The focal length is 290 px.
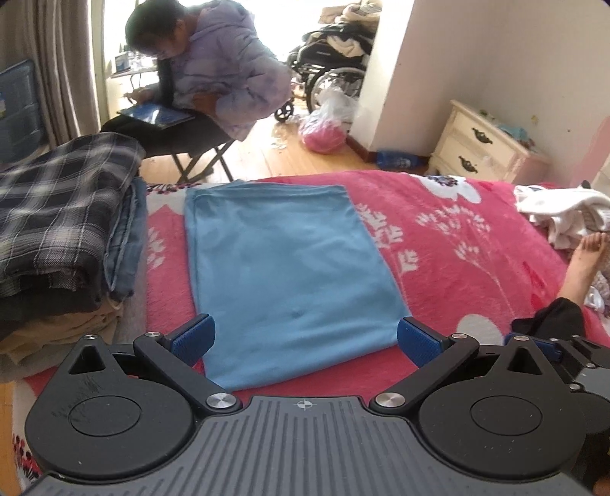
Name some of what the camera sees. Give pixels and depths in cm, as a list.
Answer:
- seated person (214, 88): 78.1 cm
- light blue garment (282, 267): 33.5 cm
- cream nightstand (484, 141): 116.4 cm
- pink flowered blanket (458, 237): 45.4 cm

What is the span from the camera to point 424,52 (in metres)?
1.16

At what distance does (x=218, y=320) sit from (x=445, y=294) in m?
0.30

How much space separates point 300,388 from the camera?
25.4 cm

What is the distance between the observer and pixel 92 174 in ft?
0.67

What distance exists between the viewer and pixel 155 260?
311 mm

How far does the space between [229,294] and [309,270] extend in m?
0.10

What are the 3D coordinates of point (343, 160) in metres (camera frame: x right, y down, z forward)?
(0.219, -0.529, 1.613)

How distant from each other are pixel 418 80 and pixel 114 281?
5.430ft

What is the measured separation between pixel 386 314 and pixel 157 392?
0.29m

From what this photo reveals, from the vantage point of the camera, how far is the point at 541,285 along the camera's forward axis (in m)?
0.43

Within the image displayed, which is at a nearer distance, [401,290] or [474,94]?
[401,290]

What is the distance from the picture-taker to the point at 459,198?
0.55 meters

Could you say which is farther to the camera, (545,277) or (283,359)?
(545,277)

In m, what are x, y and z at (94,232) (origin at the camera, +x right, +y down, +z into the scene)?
(-0.148, -0.013, 0.158)

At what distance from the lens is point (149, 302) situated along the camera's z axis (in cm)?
27.3

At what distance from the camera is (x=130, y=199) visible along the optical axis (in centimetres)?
25.9

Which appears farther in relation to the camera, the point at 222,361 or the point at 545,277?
the point at 545,277
